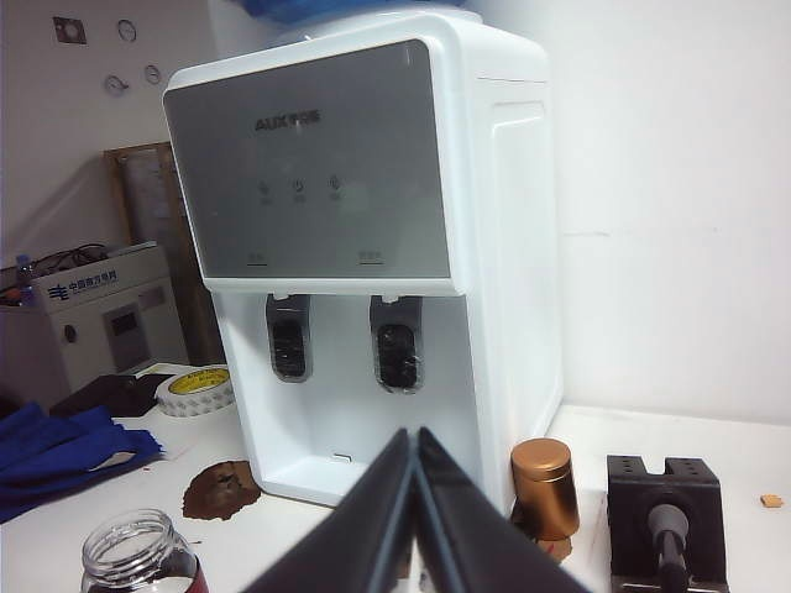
[request] If the dispenser had been mistakenly moved to exactly where the bottle located at [134, 557] is, which way would it need to go back in the image, right or left?
[reply] Right.
[request] Dragging the mouse pointer from the bottle located at [134, 557] to the dispenser in this image, which way would it move, left or right?
[reply] Right.
